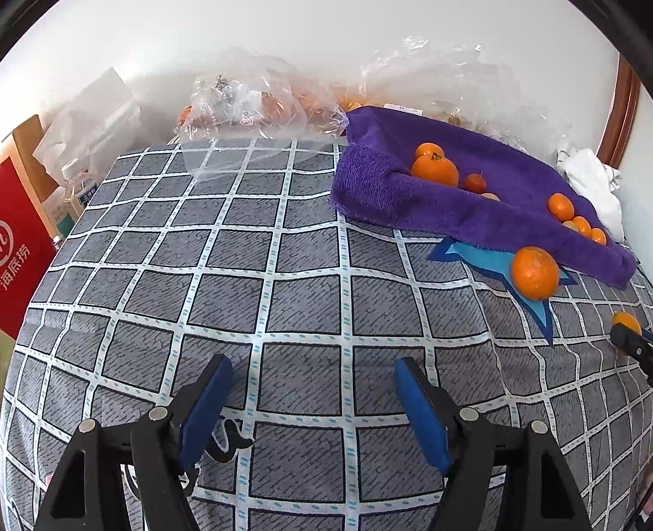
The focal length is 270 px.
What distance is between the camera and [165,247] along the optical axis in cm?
15.8

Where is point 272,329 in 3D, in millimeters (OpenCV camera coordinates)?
(-26, 31, 125)

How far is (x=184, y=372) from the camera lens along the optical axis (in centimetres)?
10.3

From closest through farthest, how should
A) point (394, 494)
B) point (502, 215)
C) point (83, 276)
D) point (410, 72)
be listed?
point (394, 494)
point (83, 276)
point (502, 215)
point (410, 72)

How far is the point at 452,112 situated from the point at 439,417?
0.463 metres

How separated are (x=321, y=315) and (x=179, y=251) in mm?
102

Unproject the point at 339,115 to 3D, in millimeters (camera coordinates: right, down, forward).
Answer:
(14, -150, 237)

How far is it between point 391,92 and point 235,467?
18.16 inches

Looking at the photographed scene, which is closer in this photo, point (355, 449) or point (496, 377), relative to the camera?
point (355, 449)

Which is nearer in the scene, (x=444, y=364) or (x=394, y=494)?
(x=394, y=494)

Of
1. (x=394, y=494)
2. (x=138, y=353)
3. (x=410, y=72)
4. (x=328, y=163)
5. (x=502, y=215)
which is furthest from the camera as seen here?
(x=410, y=72)

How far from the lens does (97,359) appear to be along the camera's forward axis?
9.4 centimetres

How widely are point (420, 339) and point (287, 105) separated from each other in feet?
0.909

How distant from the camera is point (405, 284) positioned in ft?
0.492

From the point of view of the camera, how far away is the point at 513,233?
17.5cm

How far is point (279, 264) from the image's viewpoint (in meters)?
0.154

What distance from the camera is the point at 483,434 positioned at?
57 millimetres

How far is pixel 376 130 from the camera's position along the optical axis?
0.746 ft

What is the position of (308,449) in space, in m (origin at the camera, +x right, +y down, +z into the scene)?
(-0.006, 0.072, 0.087)

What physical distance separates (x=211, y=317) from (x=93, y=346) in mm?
74

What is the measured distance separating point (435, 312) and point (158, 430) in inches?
5.48

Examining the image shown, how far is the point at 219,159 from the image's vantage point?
0.232 m
